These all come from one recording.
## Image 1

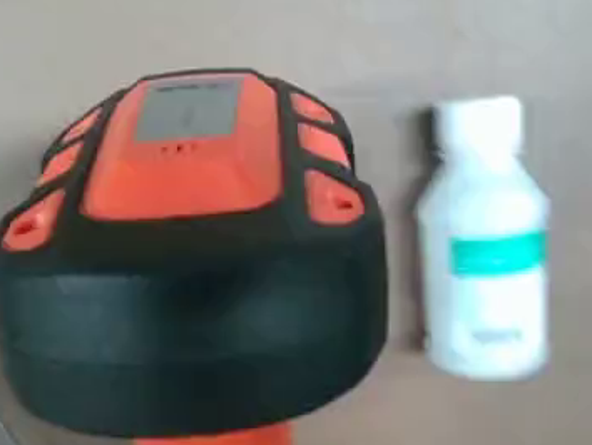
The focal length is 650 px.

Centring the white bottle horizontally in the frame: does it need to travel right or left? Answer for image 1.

Left

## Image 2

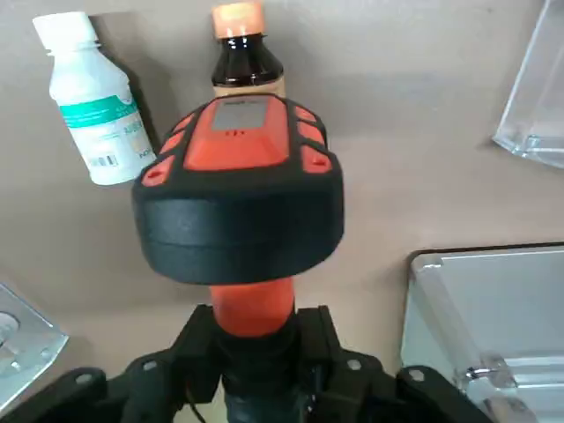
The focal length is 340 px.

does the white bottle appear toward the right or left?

Left

